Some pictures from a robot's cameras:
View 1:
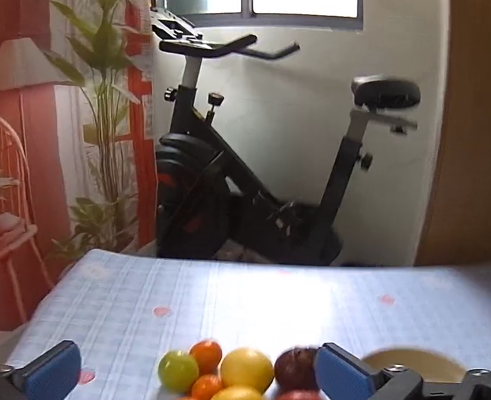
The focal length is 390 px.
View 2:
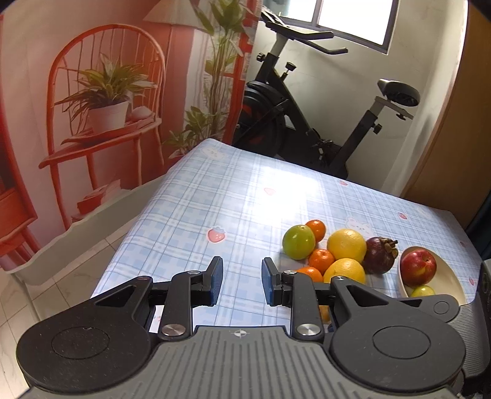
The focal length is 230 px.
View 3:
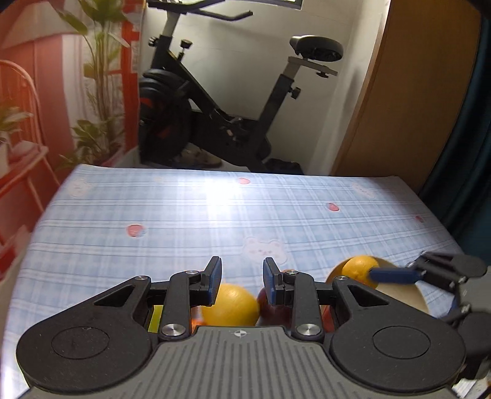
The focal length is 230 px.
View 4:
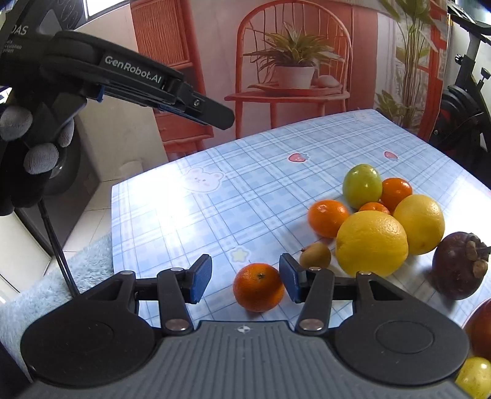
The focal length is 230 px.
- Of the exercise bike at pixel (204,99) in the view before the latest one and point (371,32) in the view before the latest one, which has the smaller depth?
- It looks like point (371,32) in the view before the latest one is nearer.
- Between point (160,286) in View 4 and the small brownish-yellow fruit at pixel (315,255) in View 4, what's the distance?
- I'd say 13 cm.
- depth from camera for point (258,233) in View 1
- Maybe 136 cm.
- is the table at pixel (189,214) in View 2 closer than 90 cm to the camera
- yes
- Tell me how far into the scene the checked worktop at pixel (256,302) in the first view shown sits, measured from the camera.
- Its depth is about 58 cm.
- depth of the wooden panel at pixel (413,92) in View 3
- I'd say 43 cm.
